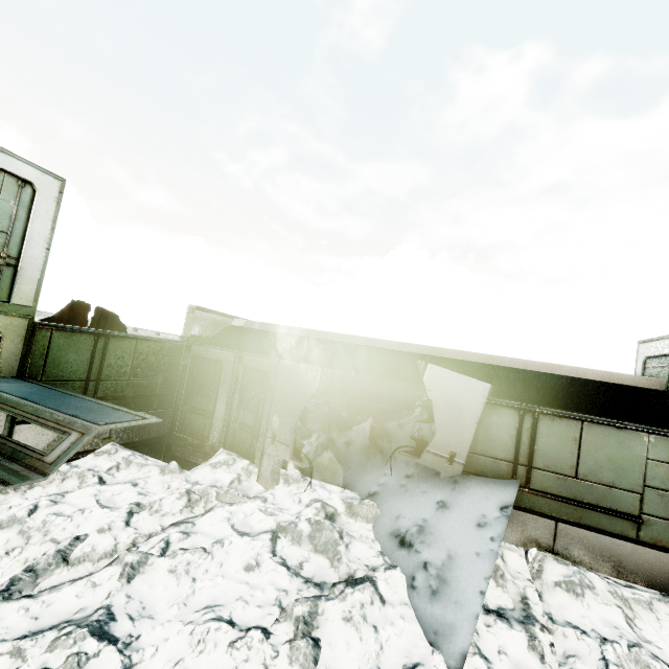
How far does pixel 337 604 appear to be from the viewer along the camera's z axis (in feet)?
13.7

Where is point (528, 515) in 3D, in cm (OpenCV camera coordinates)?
(341, 319, 589)

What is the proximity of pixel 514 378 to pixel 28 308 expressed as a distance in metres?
9.36

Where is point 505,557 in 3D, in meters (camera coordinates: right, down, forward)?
(2.78, 3.63, 5.43)

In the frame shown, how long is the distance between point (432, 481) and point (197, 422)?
602 cm

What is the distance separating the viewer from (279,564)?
15.5 feet

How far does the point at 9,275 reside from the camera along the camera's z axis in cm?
572

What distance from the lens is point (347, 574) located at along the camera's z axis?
189 inches

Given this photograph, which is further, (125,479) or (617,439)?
(125,479)

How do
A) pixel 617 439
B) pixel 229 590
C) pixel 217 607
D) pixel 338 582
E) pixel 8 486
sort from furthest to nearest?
pixel 617 439 > pixel 338 582 > pixel 229 590 > pixel 217 607 > pixel 8 486

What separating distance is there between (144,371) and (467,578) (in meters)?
7.81

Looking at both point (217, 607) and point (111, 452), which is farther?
point (111, 452)

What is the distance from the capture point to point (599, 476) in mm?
5609

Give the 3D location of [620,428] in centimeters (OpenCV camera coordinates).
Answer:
(478, 156, 559)

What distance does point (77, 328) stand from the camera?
667 cm

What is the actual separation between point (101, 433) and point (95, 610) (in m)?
4.50

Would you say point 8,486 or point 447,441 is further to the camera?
point 447,441

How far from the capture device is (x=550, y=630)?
4.31m

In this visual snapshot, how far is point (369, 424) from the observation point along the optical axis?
8.70 meters

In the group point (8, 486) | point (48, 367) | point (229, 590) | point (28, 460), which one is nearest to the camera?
point (8, 486)

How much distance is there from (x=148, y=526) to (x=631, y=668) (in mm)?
6599

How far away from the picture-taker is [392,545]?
5.39 metres

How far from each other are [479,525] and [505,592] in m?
0.86
